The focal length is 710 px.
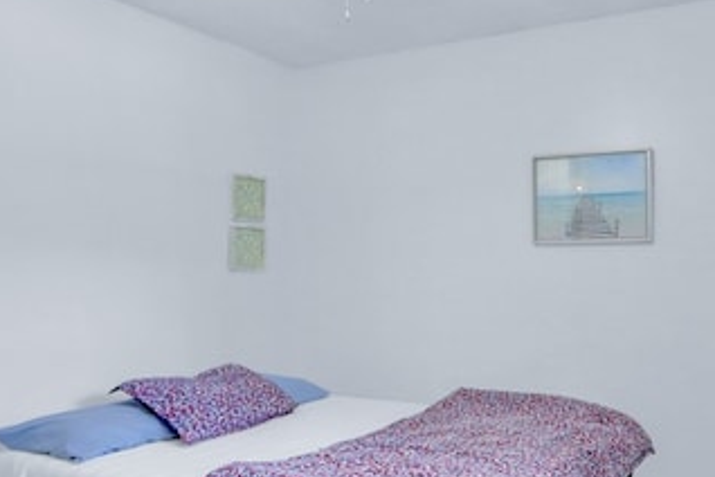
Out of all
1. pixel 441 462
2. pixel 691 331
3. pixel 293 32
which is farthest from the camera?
pixel 293 32

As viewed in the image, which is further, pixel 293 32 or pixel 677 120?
pixel 293 32

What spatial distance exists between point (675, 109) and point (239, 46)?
246 cm

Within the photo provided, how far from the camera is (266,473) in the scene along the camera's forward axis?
7.02 feet

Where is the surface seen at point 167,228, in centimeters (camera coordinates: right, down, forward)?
(-93, -4, 386)

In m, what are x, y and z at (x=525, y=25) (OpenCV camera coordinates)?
(0.90, -1.12, 3.75)

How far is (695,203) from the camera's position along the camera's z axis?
3.29 metres

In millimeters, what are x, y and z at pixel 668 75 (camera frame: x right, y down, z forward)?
(1549, -812, 3374)

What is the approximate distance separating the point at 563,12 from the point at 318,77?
169 centimetres

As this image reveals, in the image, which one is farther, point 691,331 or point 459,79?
point 459,79

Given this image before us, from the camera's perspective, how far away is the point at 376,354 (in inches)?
170

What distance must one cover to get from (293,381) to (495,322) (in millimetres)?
1137

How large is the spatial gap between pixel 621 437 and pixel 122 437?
1.96 m

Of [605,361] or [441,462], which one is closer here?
[441,462]

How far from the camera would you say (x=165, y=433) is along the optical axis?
3.05 metres

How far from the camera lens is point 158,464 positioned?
8.80 feet

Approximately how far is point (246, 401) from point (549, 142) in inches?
79.5

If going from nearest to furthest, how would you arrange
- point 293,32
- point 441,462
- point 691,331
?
point 441,462 → point 691,331 → point 293,32

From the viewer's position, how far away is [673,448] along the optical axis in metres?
3.26

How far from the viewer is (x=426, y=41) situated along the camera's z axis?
13.4ft

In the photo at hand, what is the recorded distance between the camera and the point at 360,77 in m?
4.44

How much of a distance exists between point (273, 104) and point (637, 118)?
2.20m

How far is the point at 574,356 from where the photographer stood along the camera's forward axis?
3.59 metres
